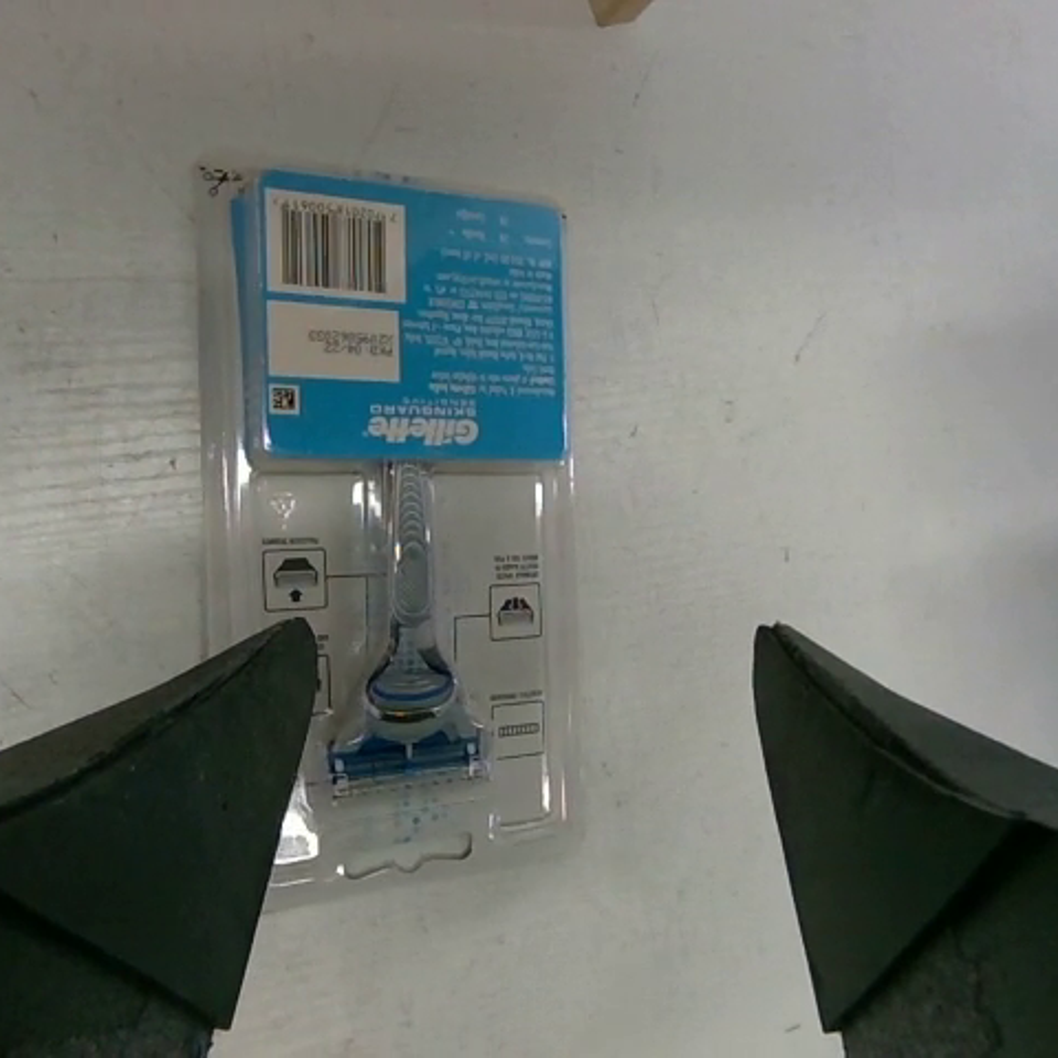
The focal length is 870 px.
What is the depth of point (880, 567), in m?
0.318
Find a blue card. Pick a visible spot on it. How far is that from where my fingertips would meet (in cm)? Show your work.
Where the fingertips would meet: pixel (537, 639), depth ~ 14.9 cm
Blue card: pixel (406, 375), depth ~ 22.0 cm
Ahead = object depth - fingertip depth = 22.0 - 14.9 = 7.1 cm
Right of the fingertips ~ -3.5 cm
Down from the fingertips ~ -5.8 cm
Straight-line distance = sqrt(ahead**2 + right**2 + down**2) = sqrt(7.1**2 + (-3.5)**2 + (-5.8)**2) = 9.8 cm
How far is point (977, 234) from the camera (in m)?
0.339
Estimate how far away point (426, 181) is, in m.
0.244
